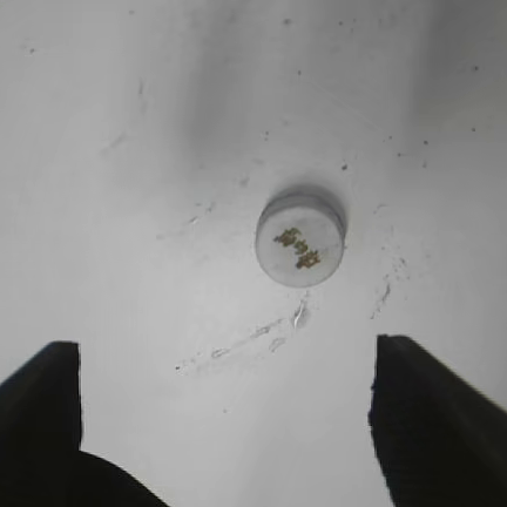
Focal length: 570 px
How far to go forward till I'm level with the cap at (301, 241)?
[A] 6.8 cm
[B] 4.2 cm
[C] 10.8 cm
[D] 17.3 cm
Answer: A
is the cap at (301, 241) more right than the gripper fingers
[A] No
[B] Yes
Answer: B
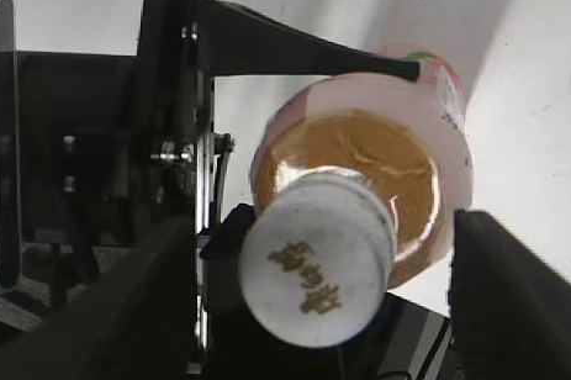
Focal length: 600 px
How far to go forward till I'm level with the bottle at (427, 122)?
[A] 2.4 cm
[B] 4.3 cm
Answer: B
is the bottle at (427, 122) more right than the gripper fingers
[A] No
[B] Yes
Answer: B
